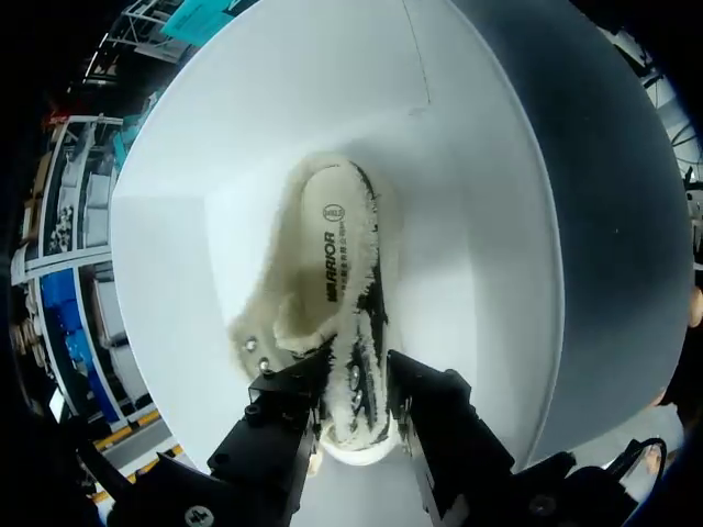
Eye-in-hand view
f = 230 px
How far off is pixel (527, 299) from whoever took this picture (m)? 0.145m
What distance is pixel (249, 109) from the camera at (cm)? 11.7cm
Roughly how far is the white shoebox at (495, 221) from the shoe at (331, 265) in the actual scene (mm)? 125mm
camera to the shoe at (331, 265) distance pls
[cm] 16.1cm
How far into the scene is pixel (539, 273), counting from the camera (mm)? 139mm
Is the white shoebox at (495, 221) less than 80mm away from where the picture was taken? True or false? false
